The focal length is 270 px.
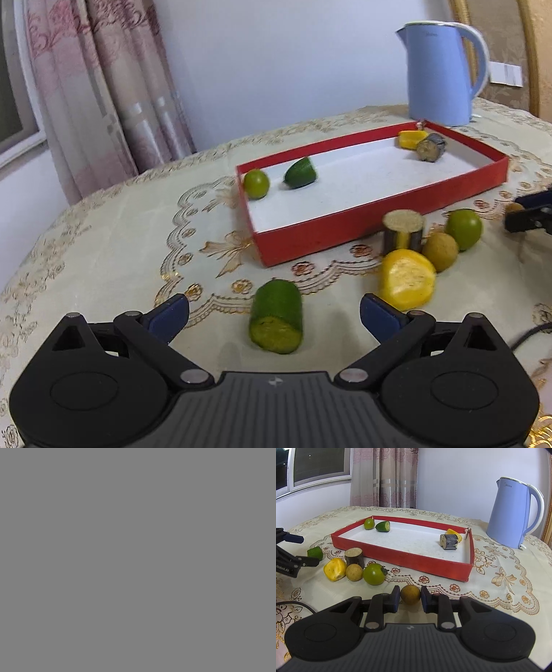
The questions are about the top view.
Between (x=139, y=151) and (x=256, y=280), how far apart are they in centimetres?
82.0

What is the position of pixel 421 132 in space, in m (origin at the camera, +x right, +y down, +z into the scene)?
(0.215, -0.137, 0.346)

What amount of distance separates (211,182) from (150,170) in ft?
0.872

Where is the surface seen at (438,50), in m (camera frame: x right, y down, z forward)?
(0.325, -0.352, 0.388)

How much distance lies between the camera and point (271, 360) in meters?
0.155

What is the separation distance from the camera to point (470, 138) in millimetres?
293

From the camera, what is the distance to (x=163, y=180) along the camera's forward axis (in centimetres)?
50.2

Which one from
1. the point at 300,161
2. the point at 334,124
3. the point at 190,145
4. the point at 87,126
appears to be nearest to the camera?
the point at 300,161

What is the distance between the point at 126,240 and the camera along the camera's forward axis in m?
0.331

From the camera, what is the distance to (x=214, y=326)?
0.616 ft

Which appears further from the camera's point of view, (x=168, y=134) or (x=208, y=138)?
(x=208, y=138)

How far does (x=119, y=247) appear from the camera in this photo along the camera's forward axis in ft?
1.048

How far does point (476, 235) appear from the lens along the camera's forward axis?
0.579 feet

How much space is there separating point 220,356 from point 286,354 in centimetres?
4.5

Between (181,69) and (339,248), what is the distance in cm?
127.0

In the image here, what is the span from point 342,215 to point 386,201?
0.041 metres

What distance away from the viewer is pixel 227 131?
1265 mm

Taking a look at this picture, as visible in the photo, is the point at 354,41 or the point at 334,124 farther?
the point at 354,41

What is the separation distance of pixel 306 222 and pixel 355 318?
0.082 meters

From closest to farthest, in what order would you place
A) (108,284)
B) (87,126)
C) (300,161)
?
(108,284) < (300,161) < (87,126)

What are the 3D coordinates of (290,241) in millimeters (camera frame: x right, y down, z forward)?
(12, 14, 216)

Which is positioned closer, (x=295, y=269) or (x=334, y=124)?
(x=295, y=269)

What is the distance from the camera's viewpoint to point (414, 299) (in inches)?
6.12
